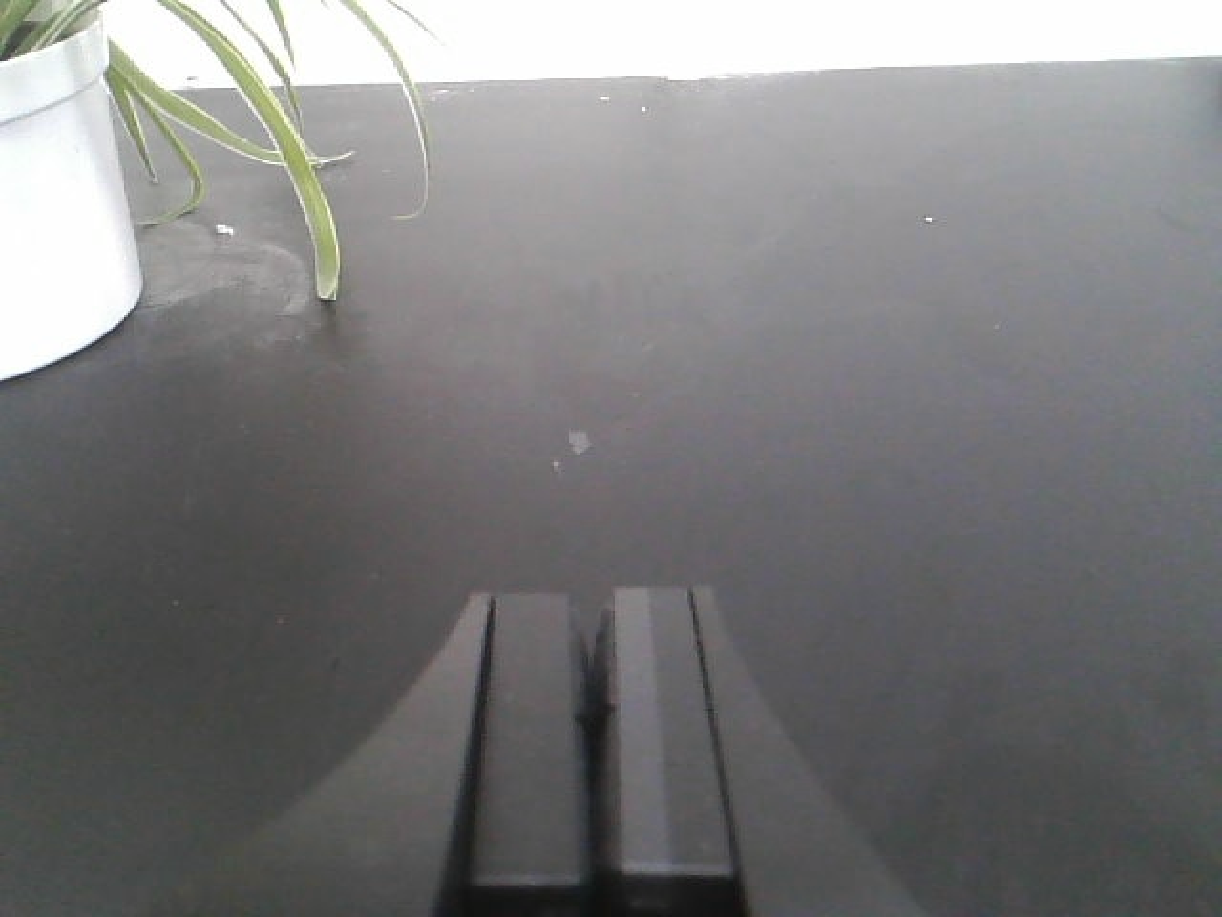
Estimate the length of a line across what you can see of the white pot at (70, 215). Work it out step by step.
Physical span ≈ 13.3 cm
Edge pixels: (70, 39), (70, 352)
Span in the image = 352 - 39 = 313 px
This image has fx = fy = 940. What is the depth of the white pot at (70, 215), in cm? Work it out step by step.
Distance from the camera = focal length · physical span / span in the image = 940 · 13.3 / 313 = 39.9 cm
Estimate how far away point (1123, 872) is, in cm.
22.4
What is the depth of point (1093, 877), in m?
0.223
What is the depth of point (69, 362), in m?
0.423
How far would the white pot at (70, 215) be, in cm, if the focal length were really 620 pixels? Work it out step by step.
Distance from the camera = focal length · physical span / span in the image = 620 · 13.3 / 313 = 26.3 cm
